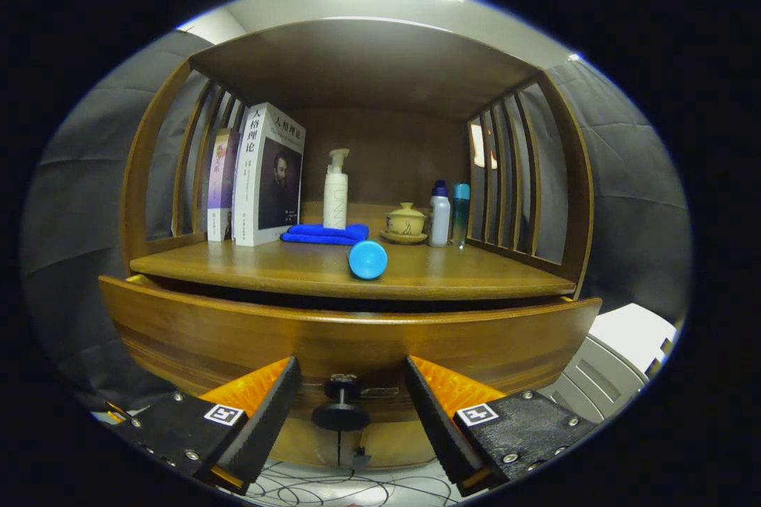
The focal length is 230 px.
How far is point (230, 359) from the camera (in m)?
0.142
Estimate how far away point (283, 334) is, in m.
0.137
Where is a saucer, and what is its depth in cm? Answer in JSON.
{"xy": [404, 239], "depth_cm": 40.1}
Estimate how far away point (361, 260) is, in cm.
18.8
